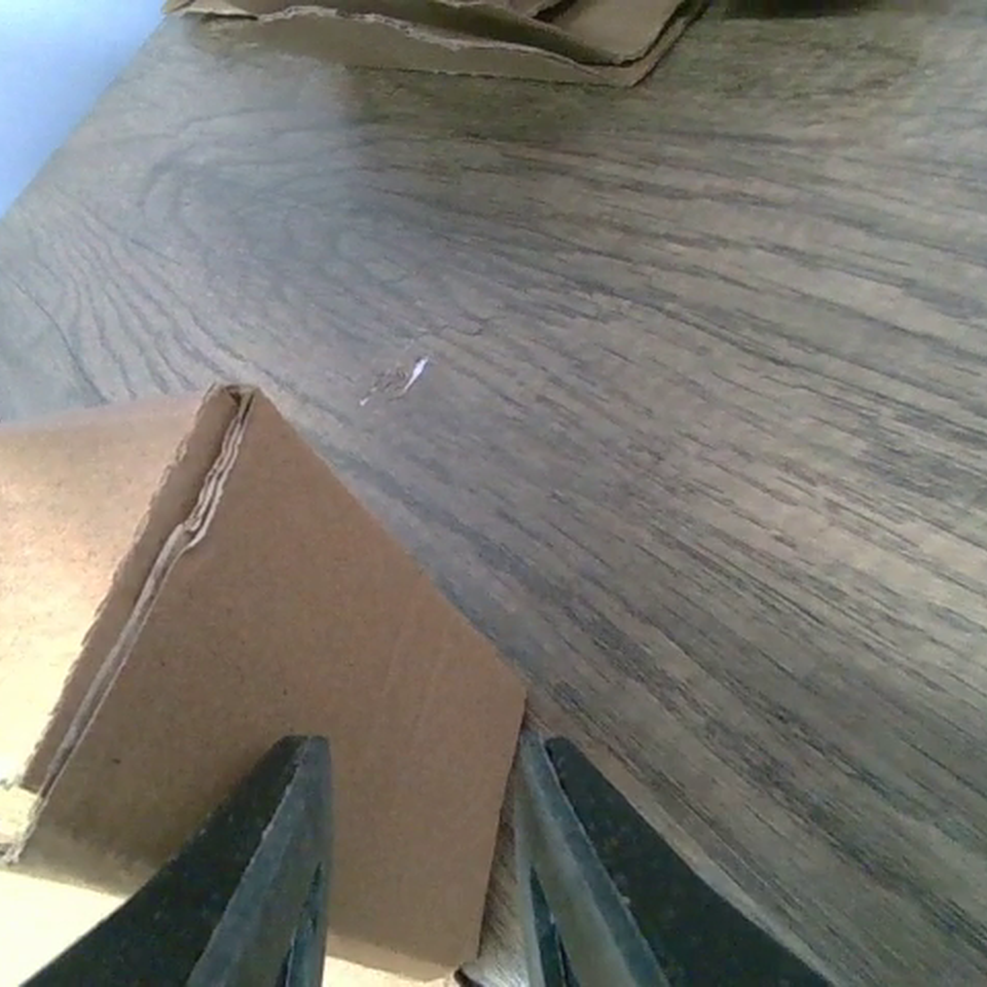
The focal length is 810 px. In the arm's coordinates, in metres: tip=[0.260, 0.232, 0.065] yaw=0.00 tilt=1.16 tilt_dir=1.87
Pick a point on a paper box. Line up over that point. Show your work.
Paper box: pixel (607, 42)
Spot straight below the gripper: (605, 866)
Gap right in the image: about 0.037 m
Gap up in the image: about 0.214 m
Image right, in the arm's axes = (cos(yaw), sin(yaw)) = (cos(0.00), sin(0.00)) = (1.000, 0.000)
Image up, in the arm's axes = (-sin(yaw), cos(yaw)) = (0.000, 1.000)
Move = gap right * image right + gap up * image up = 0.037 * (1.000, 0.000) + 0.214 * (0.000, 1.000) = (0.037, 0.214) m
Goal = tip + move = (0.260, 0.232) + (0.037, 0.214) = (0.297, 0.446) m
Distance to move = sqrt(0.037^2 + 0.214^2) = 0.217 m
Lined up before moving (within 0.02 m)? 0.217 >= 0.02, so no
